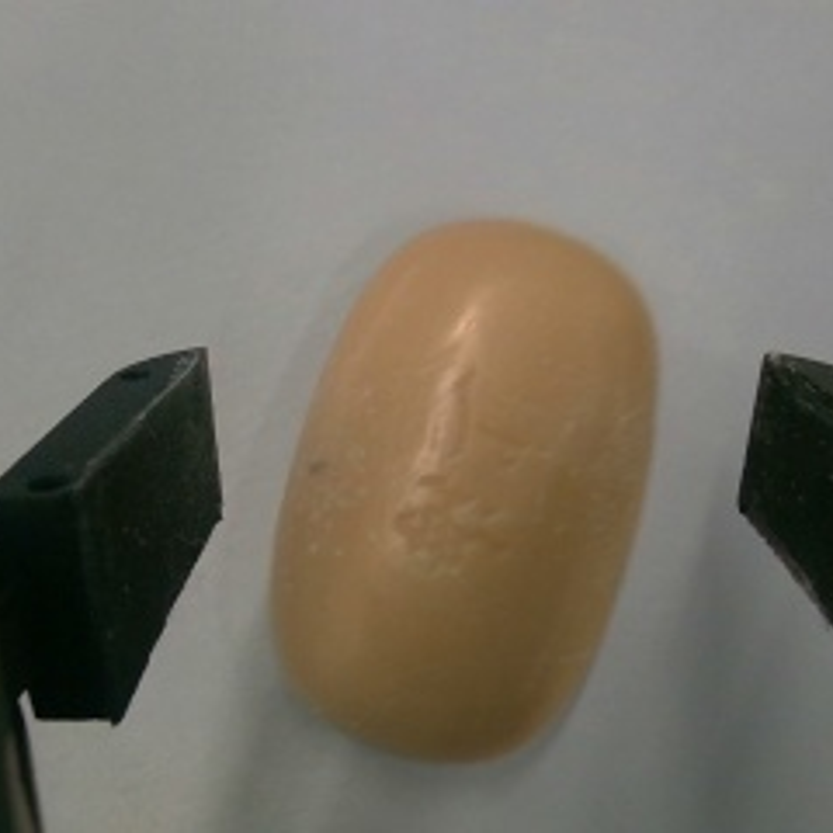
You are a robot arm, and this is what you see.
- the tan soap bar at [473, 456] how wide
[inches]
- about 2.2 inches
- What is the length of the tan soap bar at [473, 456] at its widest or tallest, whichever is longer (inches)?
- about 3.5 inches
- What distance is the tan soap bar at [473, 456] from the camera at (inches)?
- about 4.6 inches
